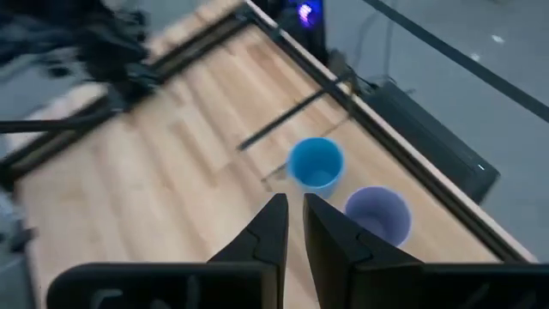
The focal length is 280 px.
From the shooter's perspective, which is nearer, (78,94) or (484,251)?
(484,251)

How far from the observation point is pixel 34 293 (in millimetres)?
553

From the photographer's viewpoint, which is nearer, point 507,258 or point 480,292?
point 480,292

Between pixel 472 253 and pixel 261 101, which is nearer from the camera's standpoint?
pixel 472 253

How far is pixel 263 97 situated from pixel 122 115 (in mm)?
368

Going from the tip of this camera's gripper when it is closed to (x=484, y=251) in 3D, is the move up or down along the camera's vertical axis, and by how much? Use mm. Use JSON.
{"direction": "down", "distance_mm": 116}

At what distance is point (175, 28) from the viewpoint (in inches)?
30.97

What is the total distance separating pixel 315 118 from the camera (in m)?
0.588

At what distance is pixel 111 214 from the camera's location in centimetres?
59.1

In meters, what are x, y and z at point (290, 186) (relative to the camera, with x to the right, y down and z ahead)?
(0.032, 0.052, 0.492)

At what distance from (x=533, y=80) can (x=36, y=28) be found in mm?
1918

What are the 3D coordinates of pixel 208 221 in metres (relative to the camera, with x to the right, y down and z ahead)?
(-0.125, 0.125, 0.541)

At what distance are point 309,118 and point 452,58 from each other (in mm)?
1387

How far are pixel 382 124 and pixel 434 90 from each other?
1181 mm

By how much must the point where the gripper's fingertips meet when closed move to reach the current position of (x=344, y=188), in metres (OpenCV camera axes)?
(0.111, 0.034, 0.361)

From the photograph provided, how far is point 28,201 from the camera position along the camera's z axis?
651 millimetres

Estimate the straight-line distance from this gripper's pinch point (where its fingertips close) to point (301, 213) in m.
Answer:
0.370

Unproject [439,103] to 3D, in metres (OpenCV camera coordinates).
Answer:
(0.871, -0.280, 1.444)

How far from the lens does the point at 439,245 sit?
40.8cm

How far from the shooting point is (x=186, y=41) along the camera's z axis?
742 millimetres

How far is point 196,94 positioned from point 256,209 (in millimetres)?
330

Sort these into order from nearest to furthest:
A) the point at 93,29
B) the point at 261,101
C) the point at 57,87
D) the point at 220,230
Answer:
the point at 93,29 < the point at 220,230 < the point at 261,101 < the point at 57,87

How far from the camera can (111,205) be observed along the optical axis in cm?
60.0

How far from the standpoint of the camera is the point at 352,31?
1756mm

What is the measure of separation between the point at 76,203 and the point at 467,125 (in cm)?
160.8

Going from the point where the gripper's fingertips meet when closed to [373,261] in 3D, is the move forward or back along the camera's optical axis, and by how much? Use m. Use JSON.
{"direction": "back", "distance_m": 0.050}

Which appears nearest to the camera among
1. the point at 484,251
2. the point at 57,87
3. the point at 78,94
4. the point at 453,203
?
the point at 484,251
